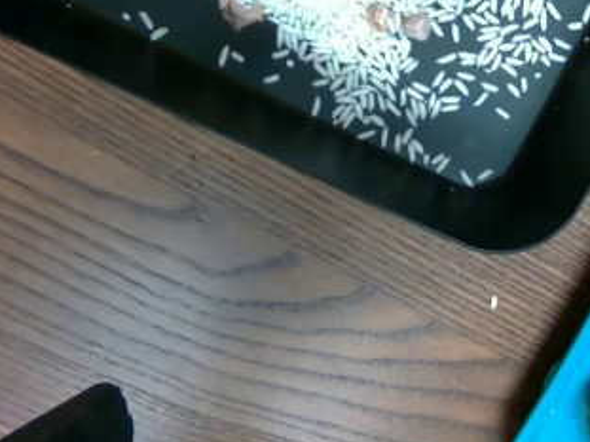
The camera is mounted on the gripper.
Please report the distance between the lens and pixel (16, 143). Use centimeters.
about 22.1 cm

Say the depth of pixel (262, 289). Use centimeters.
about 23.2 cm

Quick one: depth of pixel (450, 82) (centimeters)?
about 20.2 cm

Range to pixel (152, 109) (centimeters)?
about 21.3 cm

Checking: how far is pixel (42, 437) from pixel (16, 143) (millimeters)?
about 164 mm

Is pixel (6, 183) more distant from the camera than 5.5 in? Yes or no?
yes

